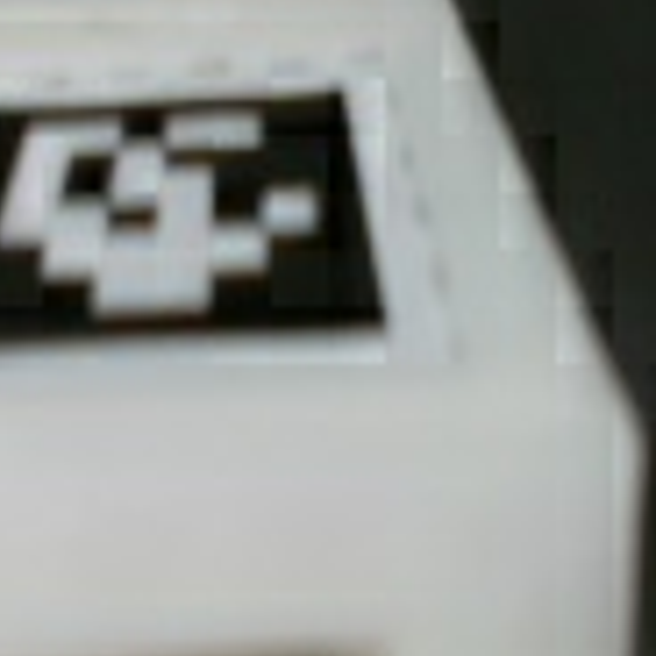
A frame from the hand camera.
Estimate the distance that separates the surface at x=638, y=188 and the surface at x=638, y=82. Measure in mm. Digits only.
8
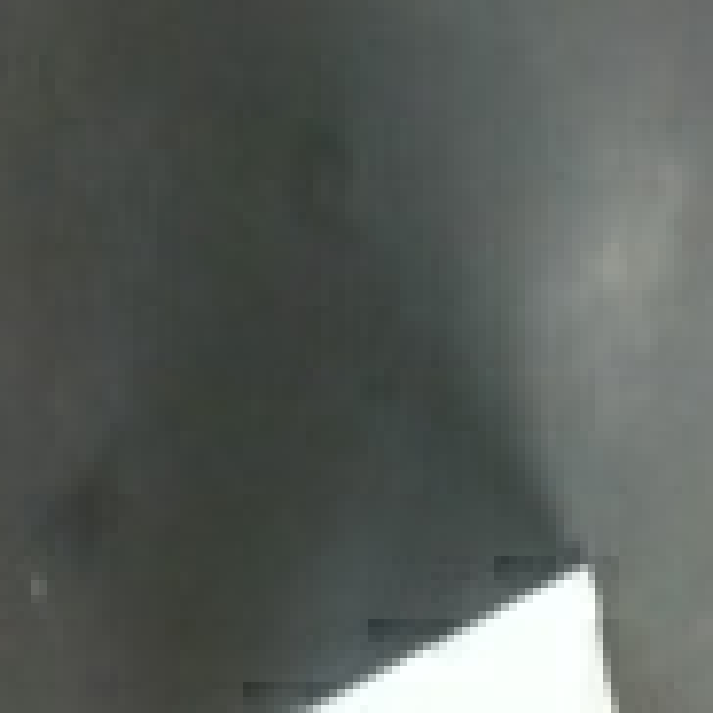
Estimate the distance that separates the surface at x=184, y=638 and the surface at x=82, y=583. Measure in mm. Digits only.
12
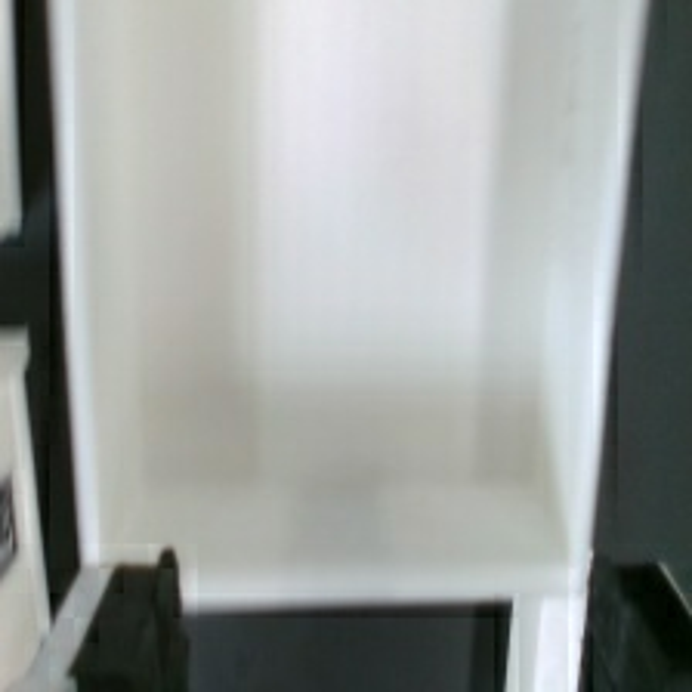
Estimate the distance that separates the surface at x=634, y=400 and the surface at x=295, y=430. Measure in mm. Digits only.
164
